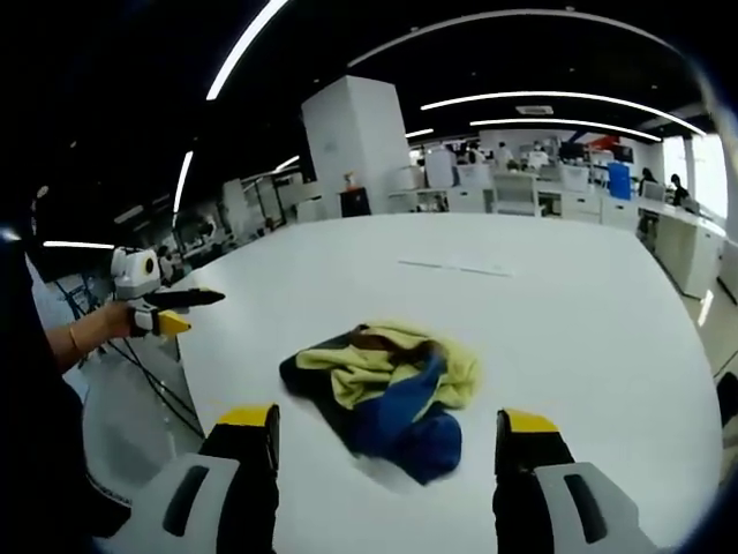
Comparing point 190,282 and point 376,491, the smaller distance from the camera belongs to point 376,491.
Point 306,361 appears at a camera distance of 27.3 centimeters.
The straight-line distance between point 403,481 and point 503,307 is 30.9 centimeters.
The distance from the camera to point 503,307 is 37.4 centimeters.
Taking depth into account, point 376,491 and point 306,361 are 16.5 centimeters apart.
